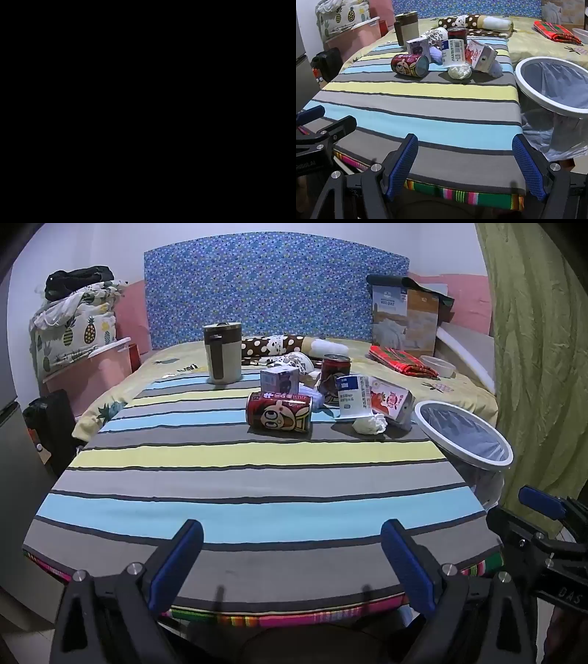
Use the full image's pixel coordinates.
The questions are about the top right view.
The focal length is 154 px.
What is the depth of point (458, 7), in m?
1.391
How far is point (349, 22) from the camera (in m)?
0.877
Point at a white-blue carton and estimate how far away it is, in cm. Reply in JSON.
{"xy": [452, 52], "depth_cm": 30.3}
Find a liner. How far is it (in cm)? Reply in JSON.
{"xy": [562, 87], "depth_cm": 39.6}
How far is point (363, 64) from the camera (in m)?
0.461
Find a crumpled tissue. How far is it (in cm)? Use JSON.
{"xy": [459, 72], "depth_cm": 30.2}
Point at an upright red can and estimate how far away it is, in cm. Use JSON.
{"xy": [457, 34], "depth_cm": 36.3}
